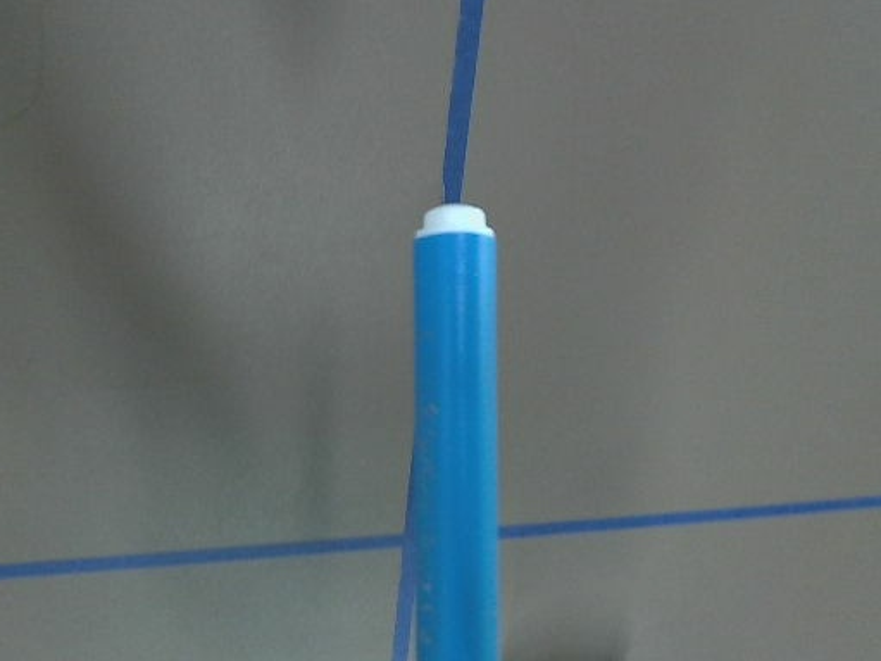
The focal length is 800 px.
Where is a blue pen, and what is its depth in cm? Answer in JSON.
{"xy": [452, 247], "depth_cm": 13.7}
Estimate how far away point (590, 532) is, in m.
0.483
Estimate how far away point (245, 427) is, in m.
0.401
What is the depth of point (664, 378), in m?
0.440
